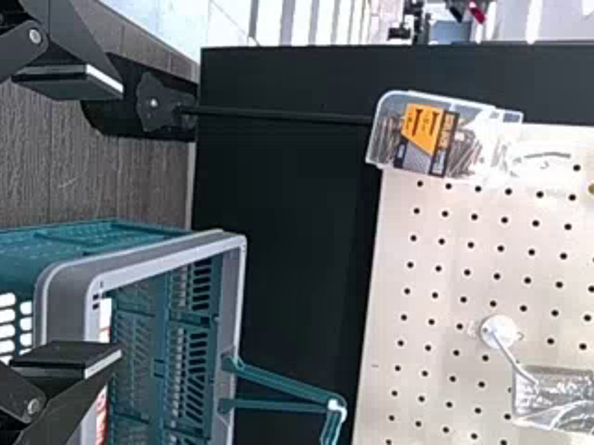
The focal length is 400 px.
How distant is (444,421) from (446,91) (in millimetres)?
365

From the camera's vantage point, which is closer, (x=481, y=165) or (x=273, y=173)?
(x=481, y=165)

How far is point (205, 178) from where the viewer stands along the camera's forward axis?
21.32 inches

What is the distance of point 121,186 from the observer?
17.95 inches

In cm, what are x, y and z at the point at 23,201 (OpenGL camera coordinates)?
(-23.6, 1.9, -34.8)

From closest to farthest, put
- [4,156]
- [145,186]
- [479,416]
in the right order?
[4,156], [479,416], [145,186]

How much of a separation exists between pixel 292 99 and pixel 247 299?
0.263 meters

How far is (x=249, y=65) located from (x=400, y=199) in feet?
0.851

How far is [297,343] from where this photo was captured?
0.509m

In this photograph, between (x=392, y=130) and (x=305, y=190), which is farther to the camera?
(x=305, y=190)

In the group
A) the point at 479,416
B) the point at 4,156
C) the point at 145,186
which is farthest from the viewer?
the point at 145,186

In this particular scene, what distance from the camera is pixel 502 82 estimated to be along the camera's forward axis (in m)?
0.428

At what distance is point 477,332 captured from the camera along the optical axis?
1.371ft

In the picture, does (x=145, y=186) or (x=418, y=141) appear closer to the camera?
(x=418, y=141)

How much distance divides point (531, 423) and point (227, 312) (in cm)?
28.5

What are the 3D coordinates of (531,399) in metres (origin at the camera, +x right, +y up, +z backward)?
(0.191, -0.145, -0.321)

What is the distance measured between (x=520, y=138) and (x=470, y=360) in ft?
0.780

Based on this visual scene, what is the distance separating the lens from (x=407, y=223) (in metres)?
0.430

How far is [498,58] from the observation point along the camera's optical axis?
42.8 centimetres

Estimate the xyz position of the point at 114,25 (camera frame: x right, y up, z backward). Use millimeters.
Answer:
(-198, 214, -434)

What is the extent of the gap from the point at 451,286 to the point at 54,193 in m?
0.403

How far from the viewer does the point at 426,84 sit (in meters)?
0.452

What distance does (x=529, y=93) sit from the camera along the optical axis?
420 millimetres
